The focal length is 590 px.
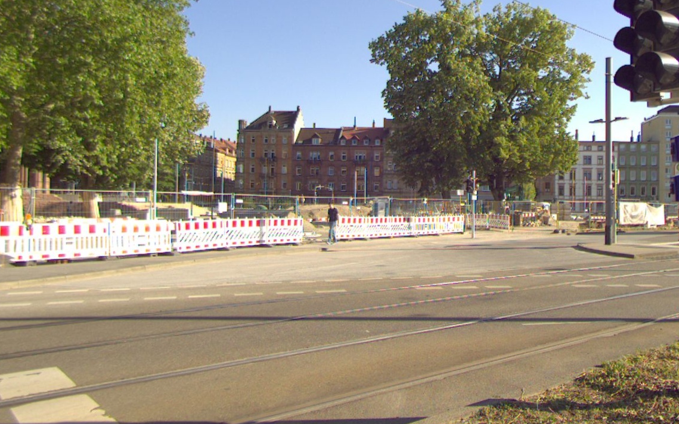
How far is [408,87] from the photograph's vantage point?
53285 millimetres

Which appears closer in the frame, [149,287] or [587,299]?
[587,299]

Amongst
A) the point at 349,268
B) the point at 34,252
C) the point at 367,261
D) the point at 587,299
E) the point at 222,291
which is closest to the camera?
the point at 587,299

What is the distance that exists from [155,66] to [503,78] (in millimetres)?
36429

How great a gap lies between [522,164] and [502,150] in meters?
14.8

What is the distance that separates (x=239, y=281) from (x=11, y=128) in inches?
974

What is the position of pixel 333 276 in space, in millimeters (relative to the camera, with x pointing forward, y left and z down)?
(12088, 89, 1259)

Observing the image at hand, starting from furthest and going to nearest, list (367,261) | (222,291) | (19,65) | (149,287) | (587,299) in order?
(19,65)
(367,261)
(149,287)
(222,291)
(587,299)

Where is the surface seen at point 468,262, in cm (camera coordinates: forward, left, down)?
(1449, -325, 122)

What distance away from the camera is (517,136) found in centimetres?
4853

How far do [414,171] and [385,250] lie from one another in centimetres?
3538

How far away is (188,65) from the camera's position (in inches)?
1466

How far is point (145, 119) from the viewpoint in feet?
105

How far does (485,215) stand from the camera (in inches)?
1595

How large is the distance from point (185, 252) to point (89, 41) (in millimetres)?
14221

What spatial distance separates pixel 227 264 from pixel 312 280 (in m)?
4.75

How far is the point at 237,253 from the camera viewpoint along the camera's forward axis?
19.0 m

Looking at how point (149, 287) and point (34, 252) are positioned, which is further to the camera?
point (34, 252)

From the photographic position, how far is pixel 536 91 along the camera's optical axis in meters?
53.2

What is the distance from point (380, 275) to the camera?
39.2ft

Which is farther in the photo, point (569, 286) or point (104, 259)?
point (104, 259)

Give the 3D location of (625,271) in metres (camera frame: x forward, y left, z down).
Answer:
(12.59, -6.41, 1.29)

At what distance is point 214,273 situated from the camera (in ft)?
42.3
